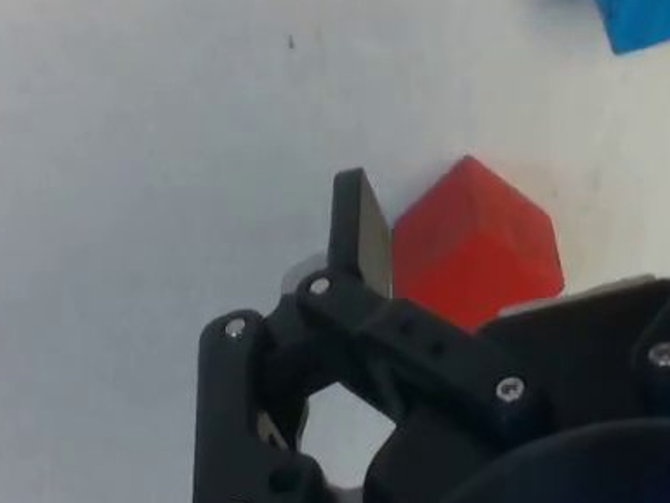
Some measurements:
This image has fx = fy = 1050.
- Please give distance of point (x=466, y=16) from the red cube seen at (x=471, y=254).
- about 3 inches
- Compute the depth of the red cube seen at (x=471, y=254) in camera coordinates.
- about 16 inches
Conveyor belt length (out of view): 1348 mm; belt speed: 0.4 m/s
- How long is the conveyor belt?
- 1348 mm
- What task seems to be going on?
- The gripper seems to be picking up a block.
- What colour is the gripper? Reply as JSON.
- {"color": "black"}
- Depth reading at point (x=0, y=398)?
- about 21 inches
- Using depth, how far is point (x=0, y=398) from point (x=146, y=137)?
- about 7 inches
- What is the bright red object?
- A block
